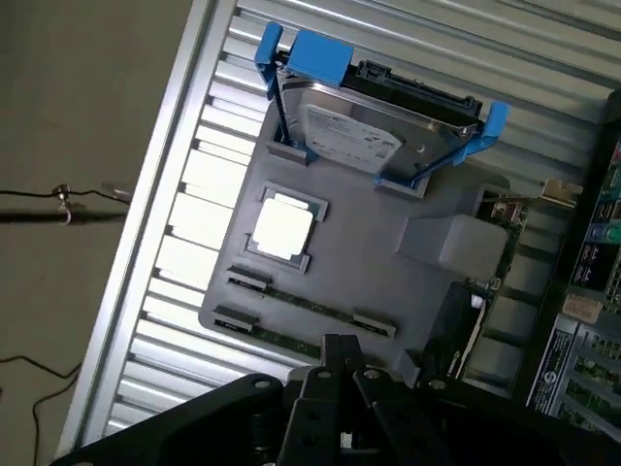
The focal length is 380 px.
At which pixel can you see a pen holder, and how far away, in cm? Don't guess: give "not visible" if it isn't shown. not visible
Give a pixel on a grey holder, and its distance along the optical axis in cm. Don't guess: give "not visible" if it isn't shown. x=374, y=282, 32.7 cm
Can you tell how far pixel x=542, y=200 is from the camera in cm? 21.0
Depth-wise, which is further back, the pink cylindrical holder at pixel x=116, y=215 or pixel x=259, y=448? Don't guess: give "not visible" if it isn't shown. not visible
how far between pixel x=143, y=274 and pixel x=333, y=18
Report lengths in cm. 28.0
